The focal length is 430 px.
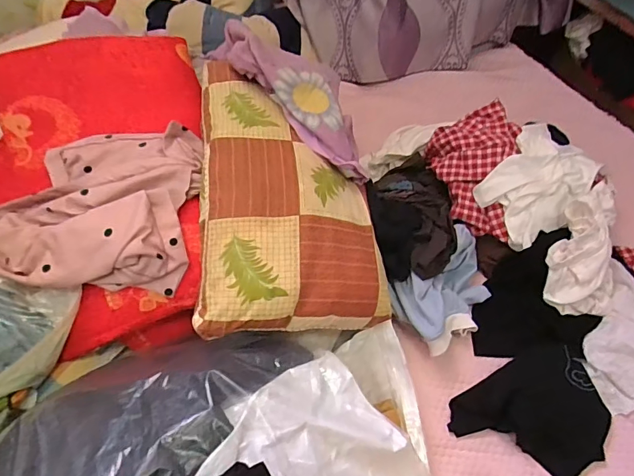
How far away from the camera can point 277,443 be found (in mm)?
577

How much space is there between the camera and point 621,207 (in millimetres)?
1438

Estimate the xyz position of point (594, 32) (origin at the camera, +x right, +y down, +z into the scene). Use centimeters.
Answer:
(96.4, -71.3, 144.6)

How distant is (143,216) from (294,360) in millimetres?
333

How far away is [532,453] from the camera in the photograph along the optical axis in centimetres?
73.2

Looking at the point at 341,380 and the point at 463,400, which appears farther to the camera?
the point at 463,400

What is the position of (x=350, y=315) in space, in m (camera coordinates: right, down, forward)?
(0.058, 0.130, 0.730)

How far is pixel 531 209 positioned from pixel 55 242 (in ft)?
2.828

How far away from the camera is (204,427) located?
0.567m

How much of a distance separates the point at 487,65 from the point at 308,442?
4.103ft

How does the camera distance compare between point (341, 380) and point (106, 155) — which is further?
point (106, 155)

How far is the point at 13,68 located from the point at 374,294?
833mm

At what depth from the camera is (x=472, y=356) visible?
0.831m

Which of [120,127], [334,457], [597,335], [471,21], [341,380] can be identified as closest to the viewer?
[334,457]

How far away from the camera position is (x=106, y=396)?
617 mm

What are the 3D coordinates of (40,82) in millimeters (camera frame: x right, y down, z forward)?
(-540, -305, 892)

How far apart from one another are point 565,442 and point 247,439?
21.58 inches

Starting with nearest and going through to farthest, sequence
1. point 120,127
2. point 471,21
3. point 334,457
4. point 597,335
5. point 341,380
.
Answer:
point 334,457 < point 341,380 < point 597,335 < point 120,127 < point 471,21

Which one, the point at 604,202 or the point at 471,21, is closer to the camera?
the point at 604,202

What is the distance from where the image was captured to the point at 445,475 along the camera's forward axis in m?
0.739

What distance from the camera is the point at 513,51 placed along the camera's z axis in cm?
135.6

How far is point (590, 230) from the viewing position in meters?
0.802

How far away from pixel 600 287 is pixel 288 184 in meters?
0.633
